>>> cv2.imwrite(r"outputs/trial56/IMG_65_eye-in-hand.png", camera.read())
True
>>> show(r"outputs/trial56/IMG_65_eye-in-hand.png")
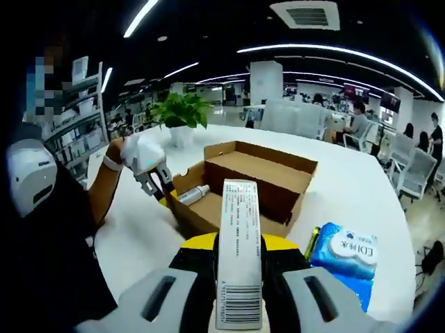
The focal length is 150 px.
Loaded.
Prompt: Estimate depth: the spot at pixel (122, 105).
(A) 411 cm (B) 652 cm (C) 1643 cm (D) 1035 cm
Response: A

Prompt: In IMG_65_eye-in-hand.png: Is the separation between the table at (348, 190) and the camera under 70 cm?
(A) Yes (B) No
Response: A

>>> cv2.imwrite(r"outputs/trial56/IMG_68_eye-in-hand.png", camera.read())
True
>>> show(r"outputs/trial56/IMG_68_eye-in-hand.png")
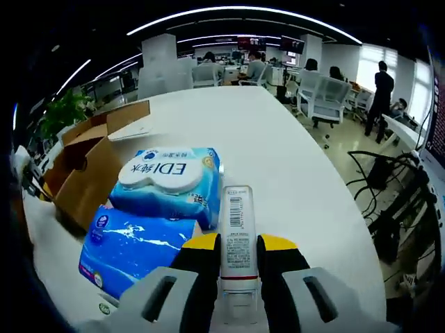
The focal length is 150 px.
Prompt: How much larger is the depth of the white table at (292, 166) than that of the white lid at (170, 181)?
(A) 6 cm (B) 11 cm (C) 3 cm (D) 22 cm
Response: B

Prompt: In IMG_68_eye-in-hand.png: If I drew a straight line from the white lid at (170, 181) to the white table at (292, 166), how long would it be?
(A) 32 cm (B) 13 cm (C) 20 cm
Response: C

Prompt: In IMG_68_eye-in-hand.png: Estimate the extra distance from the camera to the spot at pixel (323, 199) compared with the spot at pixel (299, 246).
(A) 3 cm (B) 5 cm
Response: B

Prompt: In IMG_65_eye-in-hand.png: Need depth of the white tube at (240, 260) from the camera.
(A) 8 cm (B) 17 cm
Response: A

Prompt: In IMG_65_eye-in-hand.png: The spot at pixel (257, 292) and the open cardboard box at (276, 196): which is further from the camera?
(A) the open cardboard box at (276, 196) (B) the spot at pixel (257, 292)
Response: A

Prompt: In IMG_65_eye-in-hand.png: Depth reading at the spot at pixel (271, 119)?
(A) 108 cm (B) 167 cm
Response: A

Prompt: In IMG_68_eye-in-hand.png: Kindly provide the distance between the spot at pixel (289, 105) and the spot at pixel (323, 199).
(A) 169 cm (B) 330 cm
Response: B

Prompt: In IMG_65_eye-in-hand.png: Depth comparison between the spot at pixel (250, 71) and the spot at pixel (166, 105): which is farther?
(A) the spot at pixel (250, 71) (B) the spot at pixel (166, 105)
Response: A

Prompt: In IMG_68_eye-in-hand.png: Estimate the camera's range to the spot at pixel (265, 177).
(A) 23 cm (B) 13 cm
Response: A

